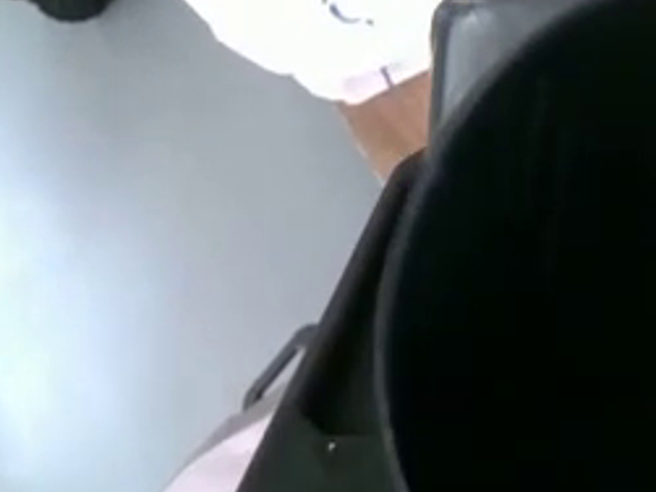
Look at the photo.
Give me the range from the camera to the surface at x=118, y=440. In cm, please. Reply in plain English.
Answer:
The surface at x=118, y=440 has a depth from the camera of 164.4 centimeters.
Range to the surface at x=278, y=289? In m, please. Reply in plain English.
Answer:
Relative to the camera, the surface at x=278, y=289 sits at a depth of 1.390 meters.
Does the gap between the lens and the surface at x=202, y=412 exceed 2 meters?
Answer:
nope
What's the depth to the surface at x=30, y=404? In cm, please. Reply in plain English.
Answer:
The estimated depth of the surface at x=30, y=404 from the camera is 186.8 centimeters.
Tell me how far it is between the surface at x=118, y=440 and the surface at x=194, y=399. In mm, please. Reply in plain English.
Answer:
The vector from the surface at x=118, y=440 to the surface at x=194, y=399 has a length of 224 millimeters.
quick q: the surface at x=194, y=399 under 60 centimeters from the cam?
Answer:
nope
